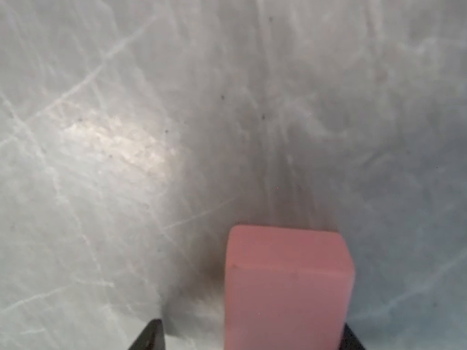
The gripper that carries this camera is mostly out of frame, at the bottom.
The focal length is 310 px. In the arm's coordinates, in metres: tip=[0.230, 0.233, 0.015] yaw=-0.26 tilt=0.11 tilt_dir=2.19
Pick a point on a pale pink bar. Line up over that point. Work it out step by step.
Pale pink bar: pixel (287, 267)
Going straight down, the gripper lands at: (242, 335)
Error right in the picture ≈ 0.011 m
Error up in the picture ≈ 0.035 m
Picture right, in the arm's axes = (cos(yaw), sin(yaw)) = (cos(-0.26), sin(-0.26)) = (0.966, -0.257)
Picture up, in the arm's axes = (-sin(yaw), cos(yaw)) = (0.257, 0.966)
Move = error right × picture right + error up × picture up = 0.011 × (0.966, -0.257) + 0.035 × (0.257, 0.966) = (0.020, 0.031) m
Target = tip + move = (0.230, 0.233) + (0.020, 0.031) = (0.250, 0.264) m
Distance to move = √(0.020² + 0.031²) = 0.037 m
Lined up before the move (within 0.02 m)? 0.037 ≥ 0.02, so no
